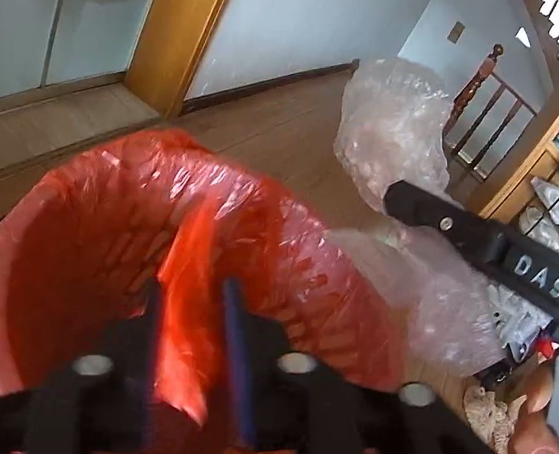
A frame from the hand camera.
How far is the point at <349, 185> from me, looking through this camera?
~2.01 metres
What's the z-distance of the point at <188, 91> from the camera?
~1.57 metres
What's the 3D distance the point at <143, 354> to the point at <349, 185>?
~1.98 metres
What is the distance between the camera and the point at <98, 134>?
~1.31 metres
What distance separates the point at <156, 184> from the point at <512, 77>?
~5.23 metres
